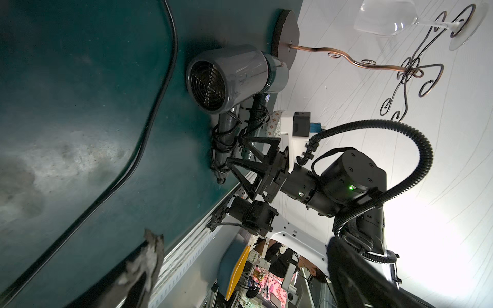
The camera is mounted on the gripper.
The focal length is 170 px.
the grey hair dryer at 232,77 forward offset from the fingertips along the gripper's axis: 164 mm
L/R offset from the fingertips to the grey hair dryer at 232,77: left by 14 mm
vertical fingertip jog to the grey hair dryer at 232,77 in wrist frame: up by 65 mm
